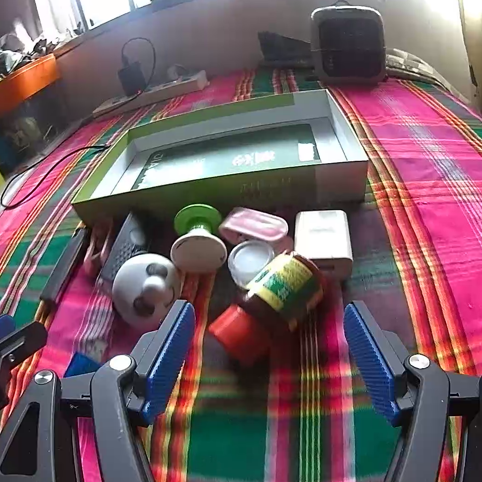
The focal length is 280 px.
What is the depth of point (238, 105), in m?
0.290
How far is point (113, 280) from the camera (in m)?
0.153
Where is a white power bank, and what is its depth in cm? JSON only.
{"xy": [322, 235], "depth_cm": 15.9}
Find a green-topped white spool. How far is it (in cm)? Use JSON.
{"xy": [197, 233], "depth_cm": 15.7}
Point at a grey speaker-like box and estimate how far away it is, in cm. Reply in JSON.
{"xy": [347, 46], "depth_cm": 34.8}
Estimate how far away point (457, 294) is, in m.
0.136
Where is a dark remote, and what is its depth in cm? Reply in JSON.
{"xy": [125, 247], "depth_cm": 17.2}
